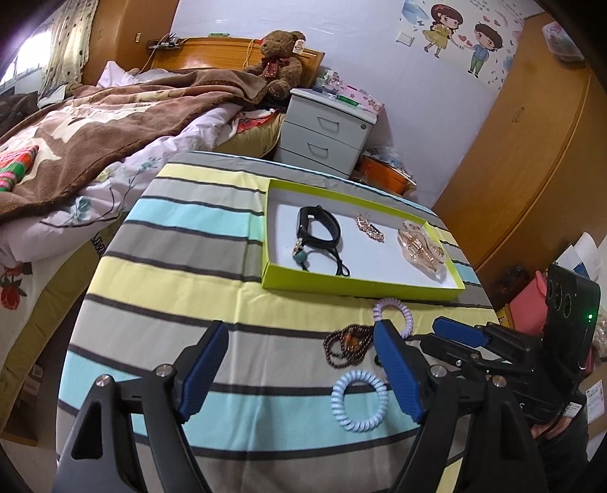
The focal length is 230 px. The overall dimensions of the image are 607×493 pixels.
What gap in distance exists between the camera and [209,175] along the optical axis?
318mm

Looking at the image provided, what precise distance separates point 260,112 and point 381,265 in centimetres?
97.8

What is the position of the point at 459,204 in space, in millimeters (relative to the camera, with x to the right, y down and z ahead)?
(853, -301, 1009)

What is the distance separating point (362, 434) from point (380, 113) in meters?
1.467

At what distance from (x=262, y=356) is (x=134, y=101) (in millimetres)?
1212

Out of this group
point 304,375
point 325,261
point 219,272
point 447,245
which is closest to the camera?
point 304,375

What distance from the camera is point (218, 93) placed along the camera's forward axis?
681mm

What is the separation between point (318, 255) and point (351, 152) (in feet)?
2.866

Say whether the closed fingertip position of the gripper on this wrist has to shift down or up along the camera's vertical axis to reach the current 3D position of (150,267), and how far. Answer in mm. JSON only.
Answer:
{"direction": "up", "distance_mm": 28}

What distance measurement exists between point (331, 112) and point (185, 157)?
78.0 centimetres

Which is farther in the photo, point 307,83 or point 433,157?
point 433,157

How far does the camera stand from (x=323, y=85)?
0.961 m

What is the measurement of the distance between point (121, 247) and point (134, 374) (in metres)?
0.132

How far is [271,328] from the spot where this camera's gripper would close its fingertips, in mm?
69

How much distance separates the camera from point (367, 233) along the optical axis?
32.6 cm

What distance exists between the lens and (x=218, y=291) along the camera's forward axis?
0.652ft

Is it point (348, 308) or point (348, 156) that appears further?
point (348, 156)

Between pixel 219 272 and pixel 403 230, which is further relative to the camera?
pixel 403 230

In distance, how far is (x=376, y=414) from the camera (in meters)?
0.159

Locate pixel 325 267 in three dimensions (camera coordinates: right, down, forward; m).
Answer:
(0.028, 0.008, 0.254)

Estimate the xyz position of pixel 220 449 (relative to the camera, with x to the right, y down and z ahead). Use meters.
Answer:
(-0.054, 0.129, 0.113)

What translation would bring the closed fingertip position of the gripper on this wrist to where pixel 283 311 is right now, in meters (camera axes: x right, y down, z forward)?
(-0.015, 0.011, 0.075)

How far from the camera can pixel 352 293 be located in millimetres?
234

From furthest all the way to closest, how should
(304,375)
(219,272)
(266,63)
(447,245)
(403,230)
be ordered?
(266,63) → (447,245) → (403,230) → (219,272) → (304,375)

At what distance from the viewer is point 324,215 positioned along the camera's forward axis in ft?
0.972

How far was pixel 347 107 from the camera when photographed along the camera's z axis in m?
0.839

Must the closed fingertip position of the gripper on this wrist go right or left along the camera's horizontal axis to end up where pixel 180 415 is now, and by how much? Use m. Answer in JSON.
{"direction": "left", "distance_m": 0.040}
